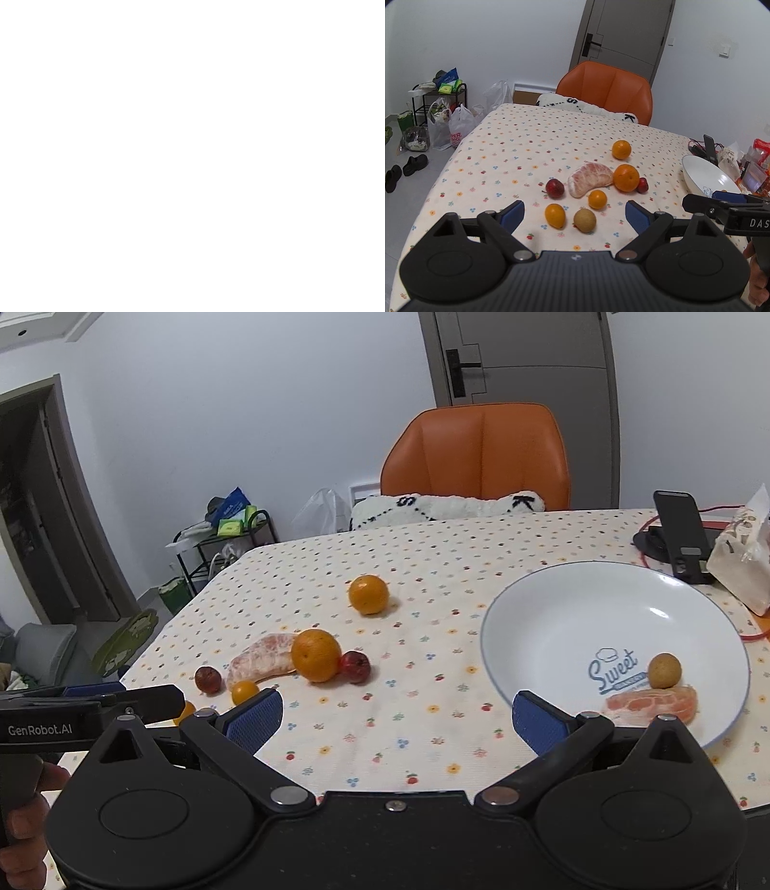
### Which of the two, the spot at pixel x=588, y=224 or the spot at pixel x=686, y=223, is further from the camera?
spot at pixel x=588, y=224

### I'd like the distance from the camera to the brown fruit at x=584, y=219. (Unit: inches)
8

### I want to know how far the spot at pixel x=668, y=49 is from the camera. (Unit: inches)
54

### what is distance of the spot at pixel x=656, y=198 to the camera
(Unit: inches)
11

### how about the spot at pixel x=548, y=118, is it farther than 30in from the camera
Write 1 for yes and 0 for no.
0

### I want to know how far the spot at pixel x=596, y=19 is from the camera. (Unit: inches)
49

